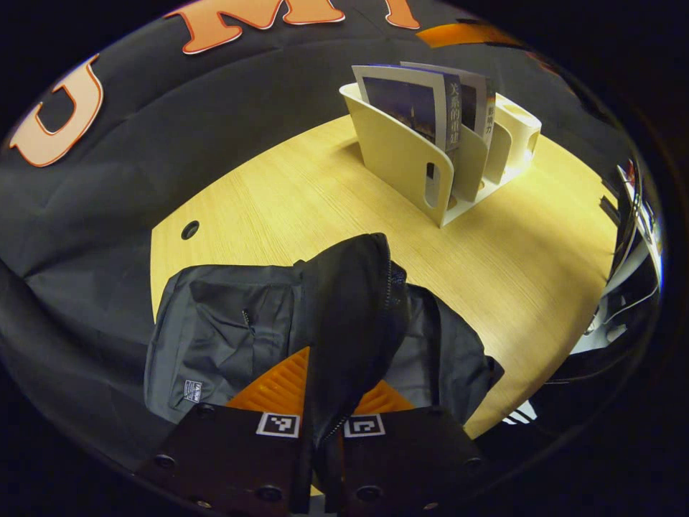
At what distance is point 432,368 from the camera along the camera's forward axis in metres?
0.212

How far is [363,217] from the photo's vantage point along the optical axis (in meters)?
0.371

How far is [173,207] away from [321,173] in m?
0.421

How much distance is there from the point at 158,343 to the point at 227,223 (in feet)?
0.990

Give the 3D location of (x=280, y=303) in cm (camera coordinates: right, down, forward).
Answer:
(-7.7, 6.2, 26.7)

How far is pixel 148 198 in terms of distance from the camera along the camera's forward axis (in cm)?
40.5

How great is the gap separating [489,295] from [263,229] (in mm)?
394

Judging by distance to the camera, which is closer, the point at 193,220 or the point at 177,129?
the point at 177,129

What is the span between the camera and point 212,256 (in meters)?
0.391

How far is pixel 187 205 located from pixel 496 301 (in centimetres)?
71.1

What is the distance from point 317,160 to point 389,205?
223 millimetres

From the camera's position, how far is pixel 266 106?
40.6cm

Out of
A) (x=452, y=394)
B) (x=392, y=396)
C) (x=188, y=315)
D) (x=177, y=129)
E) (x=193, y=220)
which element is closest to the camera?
(x=392, y=396)

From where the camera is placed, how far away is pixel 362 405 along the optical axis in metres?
0.081

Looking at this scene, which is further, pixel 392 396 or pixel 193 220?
pixel 193 220

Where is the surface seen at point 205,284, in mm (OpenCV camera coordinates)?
(-196, 42, 282)

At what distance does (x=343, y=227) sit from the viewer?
36.7 centimetres

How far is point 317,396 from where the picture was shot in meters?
0.083

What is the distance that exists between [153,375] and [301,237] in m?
0.348

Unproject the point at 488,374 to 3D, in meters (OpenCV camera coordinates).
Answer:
(0.175, 0.149, 0.197)

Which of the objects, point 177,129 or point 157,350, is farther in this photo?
point 177,129

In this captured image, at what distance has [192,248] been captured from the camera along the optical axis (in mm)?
416

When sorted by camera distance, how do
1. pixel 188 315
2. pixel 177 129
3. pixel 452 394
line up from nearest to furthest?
1. pixel 452 394
2. pixel 188 315
3. pixel 177 129
